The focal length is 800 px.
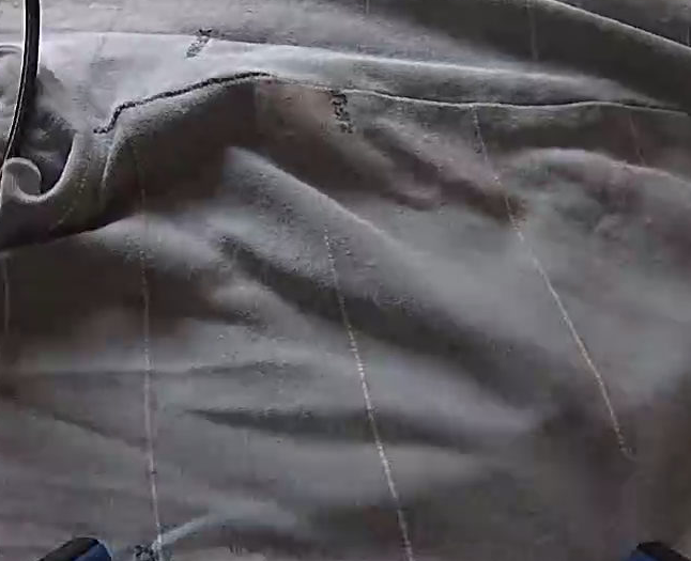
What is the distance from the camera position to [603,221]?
0.601 ft

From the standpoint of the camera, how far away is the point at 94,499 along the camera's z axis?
151 millimetres

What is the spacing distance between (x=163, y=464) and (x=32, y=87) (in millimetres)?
117

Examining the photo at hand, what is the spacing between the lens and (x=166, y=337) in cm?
17.0

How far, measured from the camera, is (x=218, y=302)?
173mm

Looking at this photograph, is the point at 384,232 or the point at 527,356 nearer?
the point at 527,356

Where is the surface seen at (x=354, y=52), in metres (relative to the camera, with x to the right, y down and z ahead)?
(0.002, -0.065, 0.222)

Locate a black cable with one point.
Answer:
(32, 10)

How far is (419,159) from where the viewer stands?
19.6 centimetres

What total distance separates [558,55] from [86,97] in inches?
5.14

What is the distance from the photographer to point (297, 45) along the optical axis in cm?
22.6

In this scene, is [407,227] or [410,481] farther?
[407,227]

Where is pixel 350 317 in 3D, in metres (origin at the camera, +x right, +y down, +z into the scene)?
(0.001, 0.008, 0.170)

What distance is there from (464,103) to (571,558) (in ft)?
0.394

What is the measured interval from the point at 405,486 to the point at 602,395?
4.5 cm

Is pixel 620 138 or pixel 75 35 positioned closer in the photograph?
pixel 620 138

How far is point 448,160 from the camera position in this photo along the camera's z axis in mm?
195

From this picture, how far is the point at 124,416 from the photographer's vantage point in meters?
0.161
